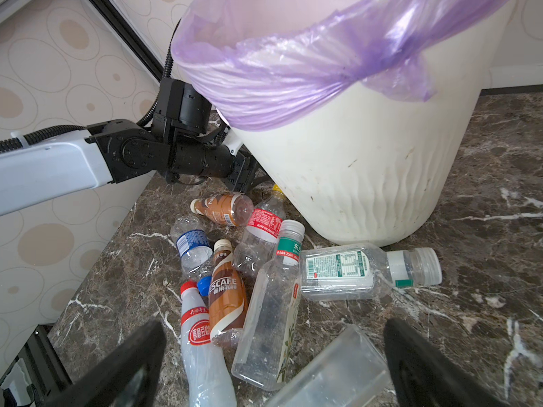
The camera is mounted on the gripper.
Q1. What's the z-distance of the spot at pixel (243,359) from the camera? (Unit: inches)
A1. 10.9

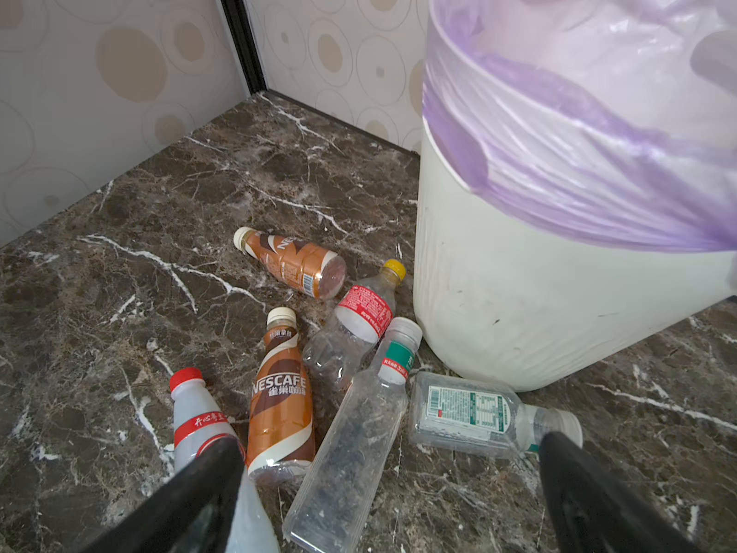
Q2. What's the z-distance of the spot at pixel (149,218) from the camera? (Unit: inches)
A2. 19.7

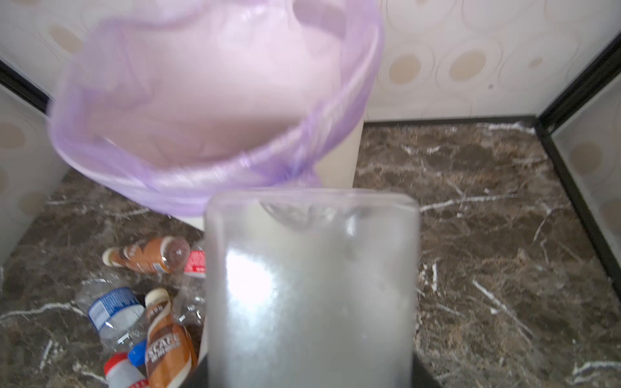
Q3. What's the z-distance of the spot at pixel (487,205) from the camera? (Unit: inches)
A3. 14.9

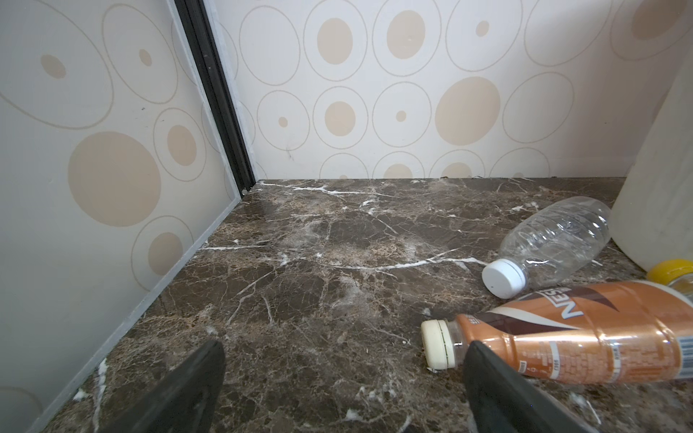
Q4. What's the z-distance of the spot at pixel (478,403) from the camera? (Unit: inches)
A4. 3.4

